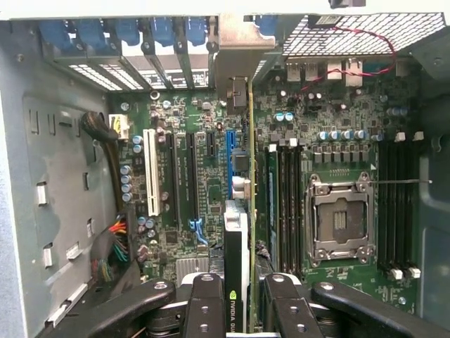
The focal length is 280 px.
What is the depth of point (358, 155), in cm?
29.0
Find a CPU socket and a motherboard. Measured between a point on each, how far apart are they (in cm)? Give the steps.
CPU socket: pixel (339, 208), depth ≈ 29.8 cm
Motherboard: pixel (335, 144), depth ≈ 29.4 cm
Difference across the image ≈ 6.8 cm
Depth difference = 29.8 - 29.4 = 0.4 cm
Total distance = sqrt(difference across the image^2 + depth difference^2) = sqrt(6.8^2 + 0.4^2) = 6.8 cm
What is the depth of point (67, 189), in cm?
19.5
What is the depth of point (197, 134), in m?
0.285
